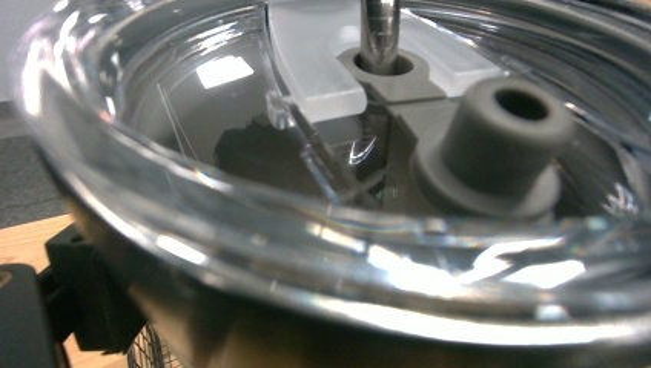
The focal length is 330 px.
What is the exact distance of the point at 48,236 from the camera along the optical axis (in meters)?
0.31

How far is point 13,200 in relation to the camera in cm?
107.8

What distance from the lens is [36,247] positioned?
0.30 meters

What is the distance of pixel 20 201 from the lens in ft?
3.54
